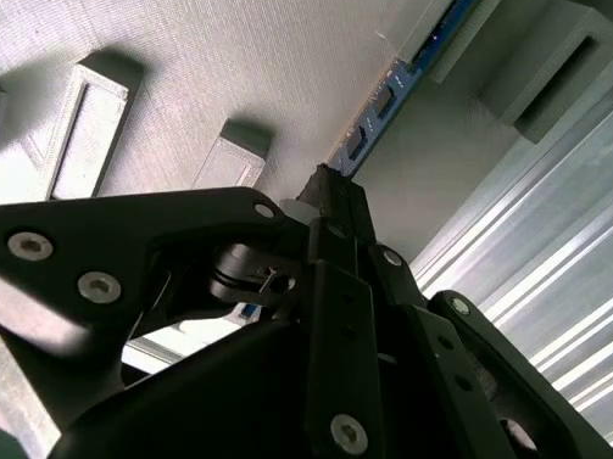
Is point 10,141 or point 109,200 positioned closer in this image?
point 109,200

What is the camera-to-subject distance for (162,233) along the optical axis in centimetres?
9.2

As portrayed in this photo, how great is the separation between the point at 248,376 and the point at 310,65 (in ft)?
0.351

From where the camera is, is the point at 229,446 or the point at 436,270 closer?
the point at 229,446

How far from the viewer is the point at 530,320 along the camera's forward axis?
21.8 centimetres

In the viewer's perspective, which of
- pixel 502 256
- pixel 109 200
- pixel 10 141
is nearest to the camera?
pixel 109 200

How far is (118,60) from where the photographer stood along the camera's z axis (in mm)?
150

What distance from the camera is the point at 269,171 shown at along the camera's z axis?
6.76 inches

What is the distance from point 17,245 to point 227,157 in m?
0.090

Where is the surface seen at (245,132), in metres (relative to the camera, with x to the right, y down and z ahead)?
(-0.020, -0.032, 0.160)

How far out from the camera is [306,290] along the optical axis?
0.320 ft

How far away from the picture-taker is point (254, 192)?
120mm

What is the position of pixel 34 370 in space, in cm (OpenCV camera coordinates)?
(-3.9, 2.0, 6.8)

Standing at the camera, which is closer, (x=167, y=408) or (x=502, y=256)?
(x=167, y=408)

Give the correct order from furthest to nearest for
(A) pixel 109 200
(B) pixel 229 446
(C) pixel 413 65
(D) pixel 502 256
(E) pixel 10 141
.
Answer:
(D) pixel 502 256
(E) pixel 10 141
(C) pixel 413 65
(A) pixel 109 200
(B) pixel 229 446

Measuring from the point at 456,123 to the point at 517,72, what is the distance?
0.024m

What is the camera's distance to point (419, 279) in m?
0.205

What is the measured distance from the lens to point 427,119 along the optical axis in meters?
0.162

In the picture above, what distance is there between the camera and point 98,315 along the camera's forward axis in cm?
6.9

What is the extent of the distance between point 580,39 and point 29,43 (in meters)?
0.162

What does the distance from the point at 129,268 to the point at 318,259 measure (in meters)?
0.041

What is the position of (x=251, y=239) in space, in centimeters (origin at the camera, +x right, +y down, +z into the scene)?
(-1.2, 0.2, 10.9)

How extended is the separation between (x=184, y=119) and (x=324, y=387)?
4.60 inches
